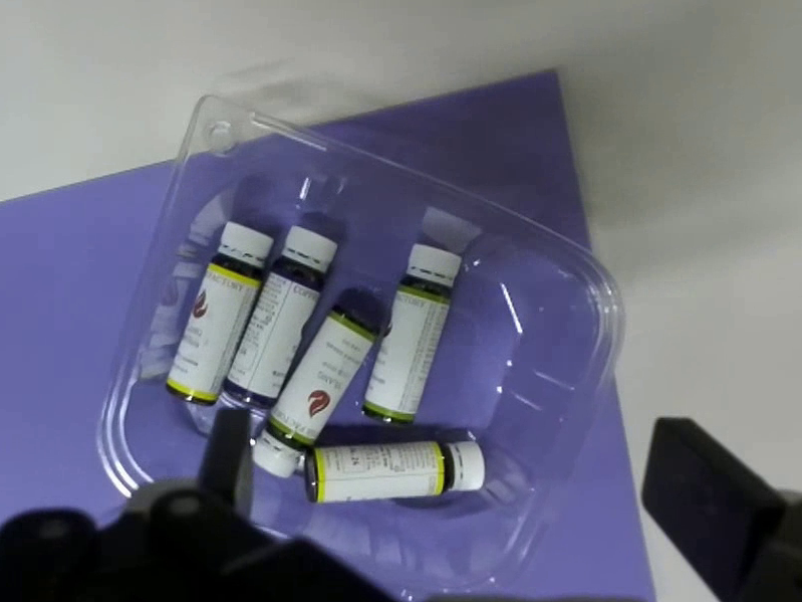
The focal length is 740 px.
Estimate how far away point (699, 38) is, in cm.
32.9
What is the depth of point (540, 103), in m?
0.328
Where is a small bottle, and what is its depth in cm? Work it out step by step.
Pixel: (425, 467)
Opposite edges: (304, 475), (483, 465)
Size in the image = √((483 - 304)² + (475 - 465)²) = 179 px
True size ≈ 8.4 cm
Distance from the camera = focal length × true size / size in the image = 740 × 8.4 / 179 = 34.7 cm
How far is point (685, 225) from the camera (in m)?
0.339
